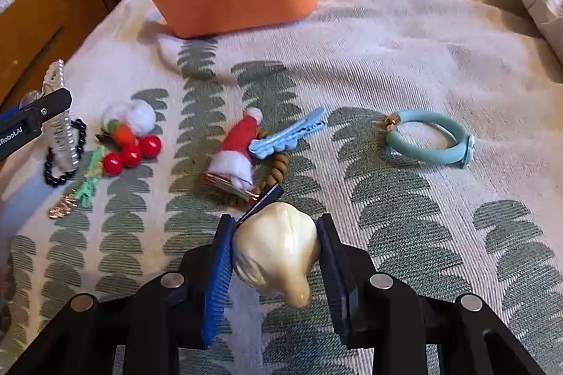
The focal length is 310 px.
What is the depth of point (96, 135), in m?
0.258
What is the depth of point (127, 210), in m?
0.214
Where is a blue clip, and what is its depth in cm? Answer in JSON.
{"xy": [290, 133], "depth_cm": 20.0}
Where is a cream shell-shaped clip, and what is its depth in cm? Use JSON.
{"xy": [278, 250], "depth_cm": 9.5}
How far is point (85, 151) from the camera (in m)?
0.263
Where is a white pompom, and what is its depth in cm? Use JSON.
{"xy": [141, 115], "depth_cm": 24.5}
